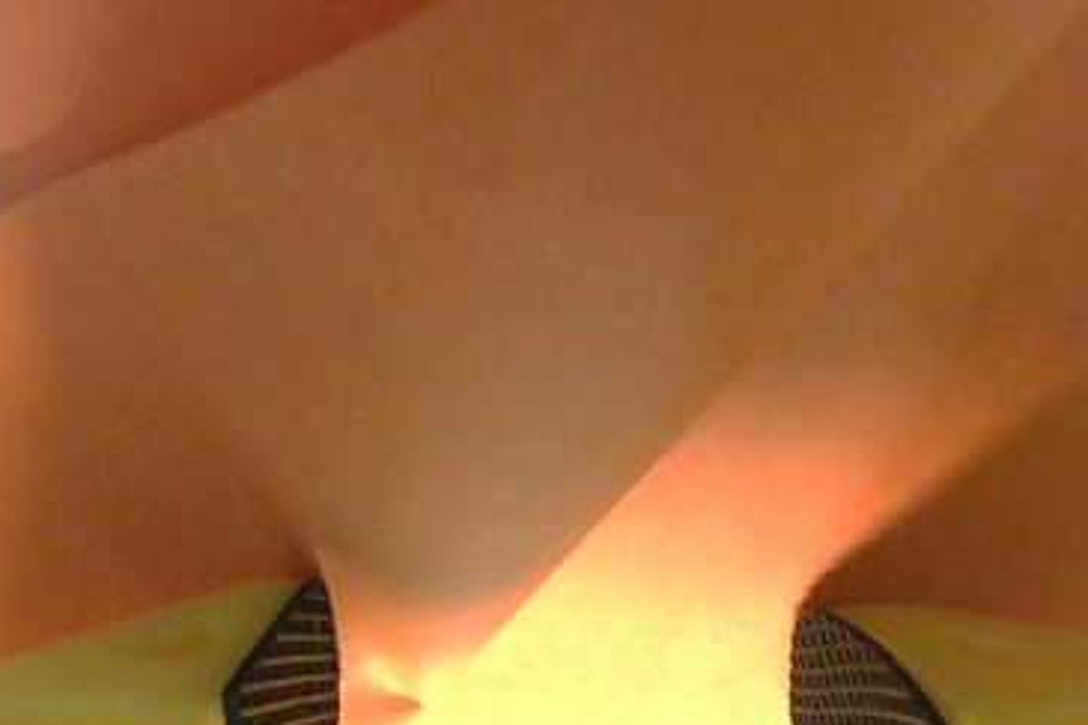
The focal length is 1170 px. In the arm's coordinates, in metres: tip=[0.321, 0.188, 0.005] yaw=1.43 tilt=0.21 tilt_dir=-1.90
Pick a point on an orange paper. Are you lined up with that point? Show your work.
Orange paper: pixel (654, 73)
Spot straight below the gripper: (584, 636)
Error right in the picture ≈ 0.005 m
Error up in the picture ≈ 0.048 m
Picture right, in the arm's axes = (cos(yaw), sin(yaw)) = (cos(1.43), sin(1.43)) = (0.140, 0.990)
Picture up, in the arm's axes = (-sin(yaw), cos(yaw)) = (-0.990, 0.140)
Move = error right * picture right + error up * picture up = 0.005 * (0.140, 0.990) + 0.048 * (-0.990, 0.140) = (-0.047, 0.012) m
New position = tip + move = (0.321, 0.188) + (-0.047, 0.012) = (0.274, 0.200) m
Length of the move = sqrt((-0.047)^2 + 0.012^2) = 0.049 m
Lined up (within 0.02 m)? 0.049 >= 0.02, so no
